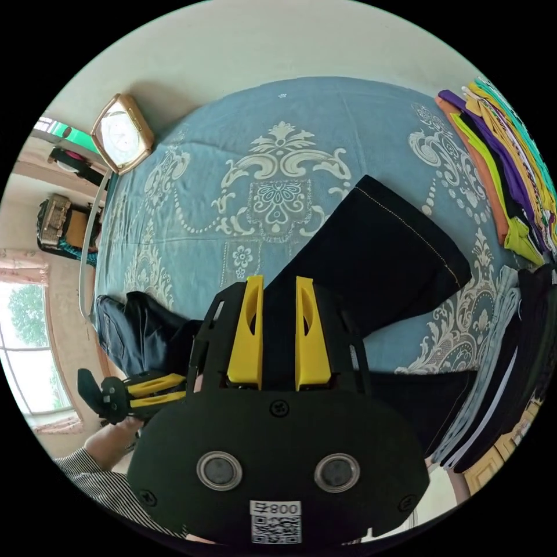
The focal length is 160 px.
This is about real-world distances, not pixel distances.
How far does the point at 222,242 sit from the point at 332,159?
0.958 ft

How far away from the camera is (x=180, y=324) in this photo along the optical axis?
34.6 centimetres

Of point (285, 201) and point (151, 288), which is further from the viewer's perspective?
point (151, 288)

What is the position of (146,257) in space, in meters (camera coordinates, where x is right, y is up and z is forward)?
(-0.445, 0.086, 0.425)

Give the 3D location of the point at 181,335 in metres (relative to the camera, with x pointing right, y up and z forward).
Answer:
(-0.229, -0.117, 0.321)

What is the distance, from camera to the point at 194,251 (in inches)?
14.04

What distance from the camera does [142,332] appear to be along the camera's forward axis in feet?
1.195

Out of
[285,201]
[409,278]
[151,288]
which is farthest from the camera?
[151,288]

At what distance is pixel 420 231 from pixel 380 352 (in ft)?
0.728

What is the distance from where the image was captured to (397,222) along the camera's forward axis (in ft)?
0.751

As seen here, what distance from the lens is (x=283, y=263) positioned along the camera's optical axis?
292 millimetres

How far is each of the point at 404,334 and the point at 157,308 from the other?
578mm

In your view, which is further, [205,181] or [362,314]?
[205,181]

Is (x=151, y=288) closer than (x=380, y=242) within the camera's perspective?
No

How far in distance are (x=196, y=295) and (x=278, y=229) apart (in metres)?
0.237

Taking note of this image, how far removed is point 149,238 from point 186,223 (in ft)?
0.646

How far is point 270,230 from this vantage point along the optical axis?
302 millimetres

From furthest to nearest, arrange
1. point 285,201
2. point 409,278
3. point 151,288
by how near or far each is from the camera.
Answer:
1. point 151,288
2. point 285,201
3. point 409,278

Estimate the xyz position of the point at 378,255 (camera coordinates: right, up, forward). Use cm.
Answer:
(15.8, 4.7, 23.8)

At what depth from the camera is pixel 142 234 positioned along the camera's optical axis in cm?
44.2

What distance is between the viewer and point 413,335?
0.220 m

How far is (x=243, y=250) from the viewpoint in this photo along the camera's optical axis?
316 mm

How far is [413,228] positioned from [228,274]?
1.188 ft
